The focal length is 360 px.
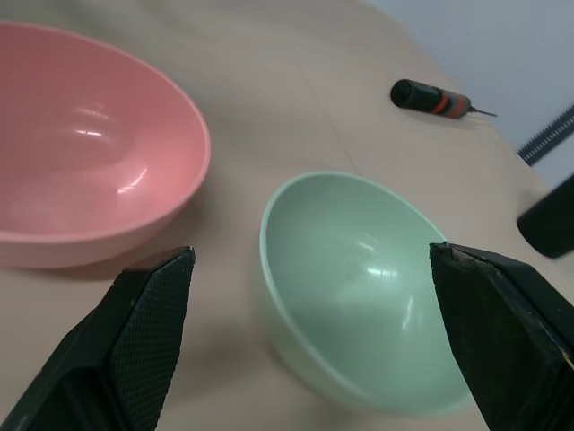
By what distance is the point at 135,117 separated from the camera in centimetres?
21.6

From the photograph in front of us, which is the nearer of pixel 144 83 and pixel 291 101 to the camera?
pixel 144 83

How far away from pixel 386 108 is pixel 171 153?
1.066 ft

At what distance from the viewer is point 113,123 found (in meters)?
0.219

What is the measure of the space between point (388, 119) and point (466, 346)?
390 mm

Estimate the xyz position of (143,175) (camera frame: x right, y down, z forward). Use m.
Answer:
(-0.085, -0.024, 0.216)

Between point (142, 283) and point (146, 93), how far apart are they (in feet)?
0.558

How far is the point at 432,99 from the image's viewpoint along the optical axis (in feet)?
1.539

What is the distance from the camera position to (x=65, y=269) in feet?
0.544

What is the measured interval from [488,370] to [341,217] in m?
0.162

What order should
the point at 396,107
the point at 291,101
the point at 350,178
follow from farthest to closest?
the point at 396,107 → the point at 291,101 → the point at 350,178

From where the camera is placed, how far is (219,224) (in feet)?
0.720

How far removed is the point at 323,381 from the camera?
5.68 inches

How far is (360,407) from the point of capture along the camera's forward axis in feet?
0.463

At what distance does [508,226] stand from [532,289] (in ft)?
1.261

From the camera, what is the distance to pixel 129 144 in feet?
0.726

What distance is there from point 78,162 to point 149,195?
45mm

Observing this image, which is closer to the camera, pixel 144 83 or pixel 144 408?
pixel 144 408

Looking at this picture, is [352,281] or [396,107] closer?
[352,281]

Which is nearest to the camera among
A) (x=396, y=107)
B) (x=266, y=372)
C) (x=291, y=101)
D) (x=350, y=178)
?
(x=266, y=372)

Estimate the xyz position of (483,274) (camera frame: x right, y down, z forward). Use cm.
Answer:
(4.2, 1.2, 7.3)

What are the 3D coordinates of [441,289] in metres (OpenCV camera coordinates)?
(0.042, 0.020, 0.093)

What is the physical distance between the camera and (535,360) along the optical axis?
5.8 cm
